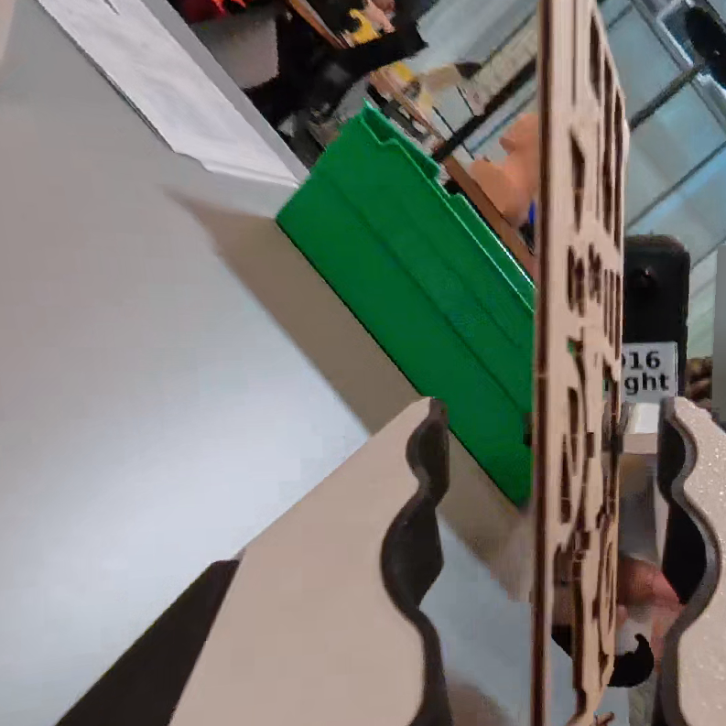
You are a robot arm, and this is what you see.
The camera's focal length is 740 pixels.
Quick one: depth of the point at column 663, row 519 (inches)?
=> 8.1
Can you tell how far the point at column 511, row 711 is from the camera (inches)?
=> 11.8
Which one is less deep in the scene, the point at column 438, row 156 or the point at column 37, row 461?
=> point at column 37, row 461
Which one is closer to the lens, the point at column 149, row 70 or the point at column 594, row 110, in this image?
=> point at column 594, row 110
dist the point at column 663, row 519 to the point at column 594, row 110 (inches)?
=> 4.7
